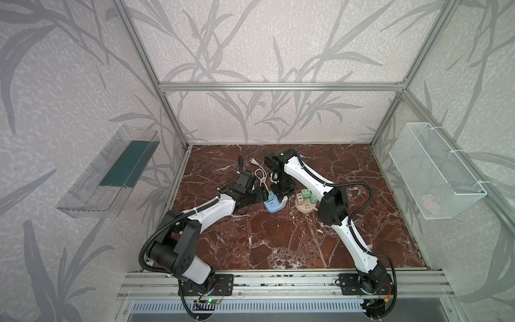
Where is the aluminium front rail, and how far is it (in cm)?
(224, 285), 74.6 cm
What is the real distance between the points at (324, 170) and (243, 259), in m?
0.62
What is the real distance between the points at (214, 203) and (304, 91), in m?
0.74
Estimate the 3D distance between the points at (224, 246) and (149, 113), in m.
0.71
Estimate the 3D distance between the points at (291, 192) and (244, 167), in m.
0.38
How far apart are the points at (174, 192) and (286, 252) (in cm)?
65.5
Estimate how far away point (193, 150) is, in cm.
121.6
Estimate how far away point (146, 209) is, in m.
0.91
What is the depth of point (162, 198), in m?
1.03
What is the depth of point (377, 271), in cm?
65.4
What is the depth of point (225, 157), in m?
1.17
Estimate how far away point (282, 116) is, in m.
1.13
